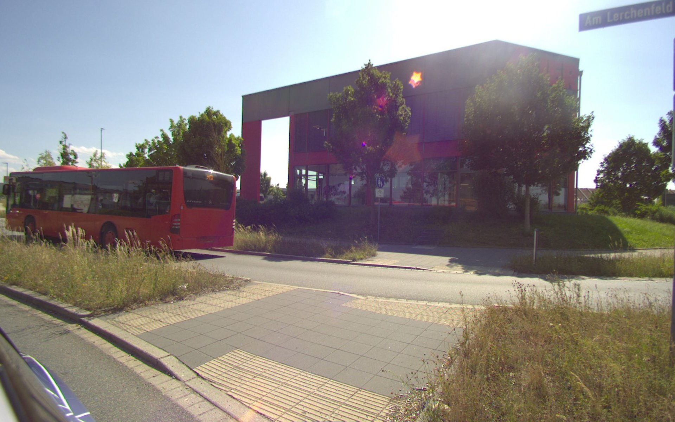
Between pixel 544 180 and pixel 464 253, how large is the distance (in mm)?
5623

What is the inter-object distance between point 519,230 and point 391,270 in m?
9.94

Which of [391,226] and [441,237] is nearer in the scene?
[441,237]

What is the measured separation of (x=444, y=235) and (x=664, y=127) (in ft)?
56.4

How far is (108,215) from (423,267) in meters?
10.5

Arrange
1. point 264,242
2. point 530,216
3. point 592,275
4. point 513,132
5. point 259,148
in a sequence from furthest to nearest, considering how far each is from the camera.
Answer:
point 259,148, point 530,216, point 513,132, point 264,242, point 592,275

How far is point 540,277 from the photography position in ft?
29.4

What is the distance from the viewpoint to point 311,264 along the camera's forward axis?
36.4 ft

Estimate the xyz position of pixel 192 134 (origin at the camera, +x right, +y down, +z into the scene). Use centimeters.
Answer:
(-999, -526, 2509)

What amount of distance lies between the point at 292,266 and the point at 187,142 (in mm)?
18281

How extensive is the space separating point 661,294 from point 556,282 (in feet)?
5.91

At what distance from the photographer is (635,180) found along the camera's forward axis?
37.7 m

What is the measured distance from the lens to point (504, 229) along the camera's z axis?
17897 mm

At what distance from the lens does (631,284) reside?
26.2 ft

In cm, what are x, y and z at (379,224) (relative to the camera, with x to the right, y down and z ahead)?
(279, 83, 2079)

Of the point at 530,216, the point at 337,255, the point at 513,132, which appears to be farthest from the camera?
the point at 530,216

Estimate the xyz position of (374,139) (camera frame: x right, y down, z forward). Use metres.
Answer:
(2.41, -3.94, 20.07)

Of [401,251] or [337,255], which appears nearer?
[337,255]

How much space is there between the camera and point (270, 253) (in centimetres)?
1296

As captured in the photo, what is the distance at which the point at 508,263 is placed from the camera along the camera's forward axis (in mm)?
10504

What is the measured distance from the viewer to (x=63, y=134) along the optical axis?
23.9 meters

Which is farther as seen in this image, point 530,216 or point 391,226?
point 391,226

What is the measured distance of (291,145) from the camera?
104 ft
